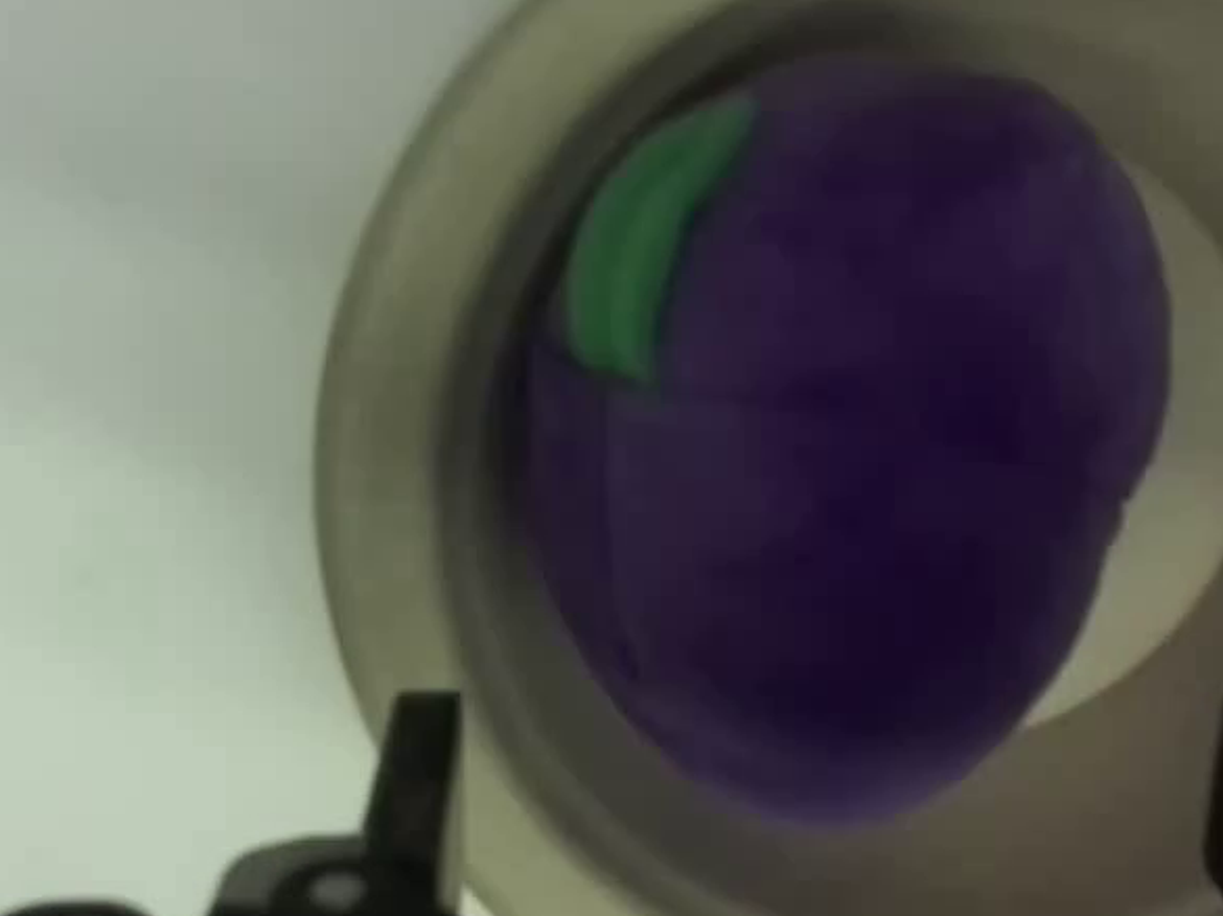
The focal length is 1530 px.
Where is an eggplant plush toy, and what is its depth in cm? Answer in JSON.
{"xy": [862, 440], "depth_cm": 13.3}
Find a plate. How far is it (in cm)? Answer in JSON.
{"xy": [381, 459], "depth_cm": 17.8}
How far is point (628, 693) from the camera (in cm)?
15.3
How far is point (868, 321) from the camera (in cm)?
13.1
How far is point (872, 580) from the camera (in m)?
0.14
